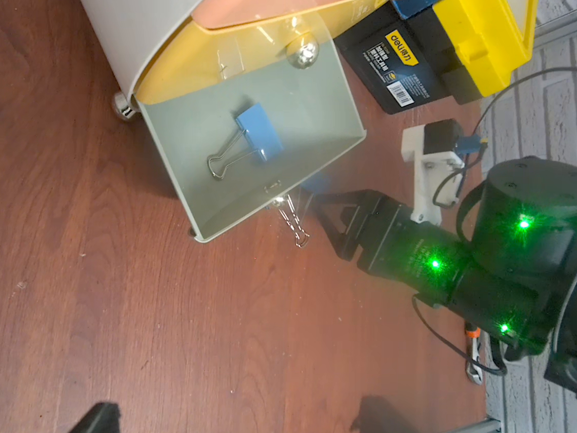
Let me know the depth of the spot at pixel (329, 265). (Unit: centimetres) 45.1 cm
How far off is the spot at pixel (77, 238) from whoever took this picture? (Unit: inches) 10.0 in
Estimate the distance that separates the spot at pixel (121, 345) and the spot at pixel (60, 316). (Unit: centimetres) 5.3 cm
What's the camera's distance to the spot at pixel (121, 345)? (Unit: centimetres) 27.1 cm
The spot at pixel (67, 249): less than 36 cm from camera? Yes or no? yes
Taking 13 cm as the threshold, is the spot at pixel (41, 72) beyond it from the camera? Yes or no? yes
